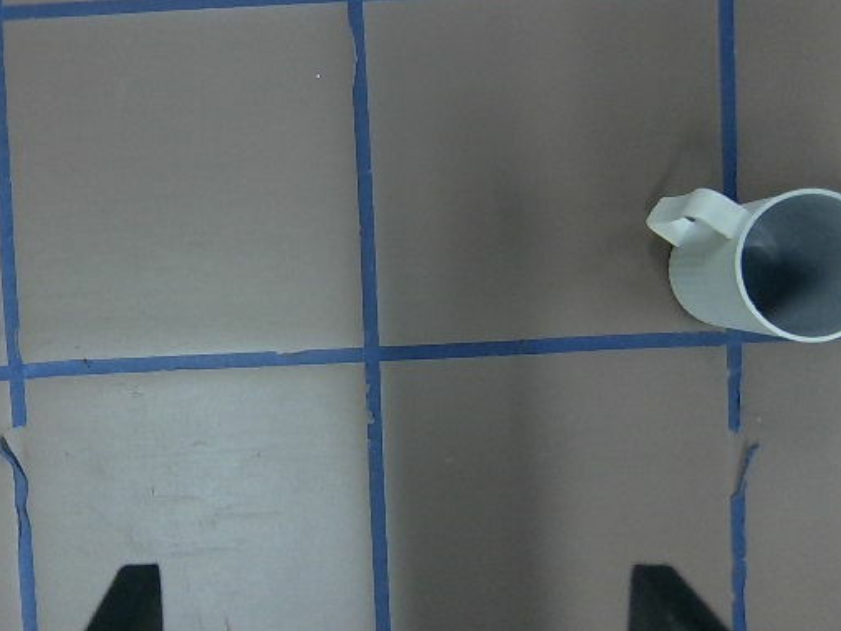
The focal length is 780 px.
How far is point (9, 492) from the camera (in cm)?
52.6
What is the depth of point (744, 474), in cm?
51.8
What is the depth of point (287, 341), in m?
0.517
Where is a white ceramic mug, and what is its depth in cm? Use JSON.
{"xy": [765, 267], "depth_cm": 50.7}
